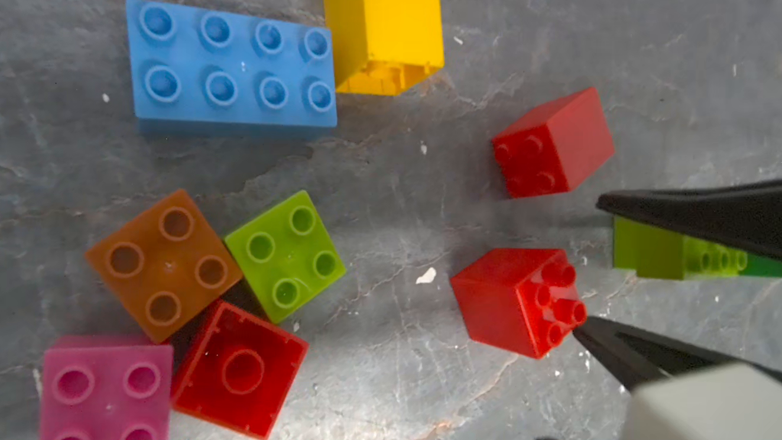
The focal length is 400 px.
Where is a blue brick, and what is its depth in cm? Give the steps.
Location: (231, 64)
Endpoints: (131, 64), (333, 71)
Apparent size = √((333 − 131)² + (71 − 64)²) = 202 px
Physical size ≈ 6.2 cm
Distance = focal length × physical size / apparent size = 400 × 6.2 / 202 = 12.3 cm
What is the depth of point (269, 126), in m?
0.132
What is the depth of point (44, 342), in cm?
12.0
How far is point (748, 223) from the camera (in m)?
0.113
